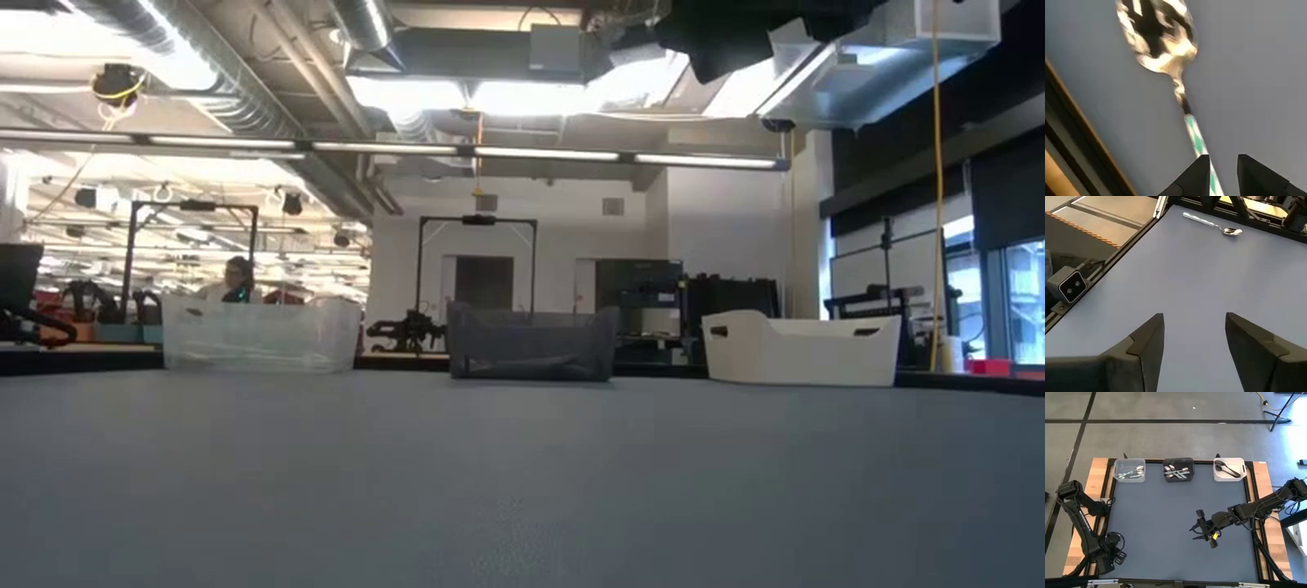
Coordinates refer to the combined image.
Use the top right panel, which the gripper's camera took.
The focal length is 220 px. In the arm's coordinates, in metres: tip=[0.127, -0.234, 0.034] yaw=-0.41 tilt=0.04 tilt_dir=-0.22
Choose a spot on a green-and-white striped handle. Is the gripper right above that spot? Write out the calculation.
Green-and-white striped handle: at (1198, 144)
Going straight down, the gripper lands at: (1215, 136)
Error right in the image ≈ -0.011 m
Error up in the image ≈ -0.006 m
Image right, in the arm's axes = (cos(yaw), sin(yaw)) = (cos(-0.41), sin(-0.41)) = (0.917, -0.399)
Image up, in the arm's axes = (-sin(yaw), cos(yaw)) = (0.399, 0.917)
Move = error right · image right + error up · image up = -0.011 · (0.917, -0.399) + (-0.006) · (0.399, 0.917) = (-0.012, -0.001) m
New position = tip + move = (0.127, -0.234) + (-0.012, -0.001) = (0.115, -0.235) m
Length of the move = √((-0.012)² + (-0.001)²) = 0.012 m
Lined up (within 0.02 m)? 0.012 < 0.02, so yes
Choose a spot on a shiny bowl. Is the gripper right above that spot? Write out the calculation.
Shiny bowl: at (1157, 34)
Going straight down, the gripper lands at: (1215, 136)
Error right in the image ≈ -0.032 m
Error up in the image ≈ 0.061 m
Image right, in the arm's axes = (cos(yaw), sin(yaw)) = (cos(-0.41), sin(-0.41)) = (0.917, -0.399)
Image up, in the arm's axes = (-sin(yaw), cos(yaw)) = (0.399, 0.917)
Move = error right · image right + error up · image up = -0.032 · (0.917, -0.399) + 0.061 · (0.399, 0.917) = (-0.005, 0.069) m
New position = tip + move = (0.127, -0.234) + (-0.005, 0.069) = (0.122, -0.165) m
Length of the move = √((-0.005)² + 0.069²) = 0.069 m
Lined up (within 0.02 m)? 0.069 ≥ 0.02, so no
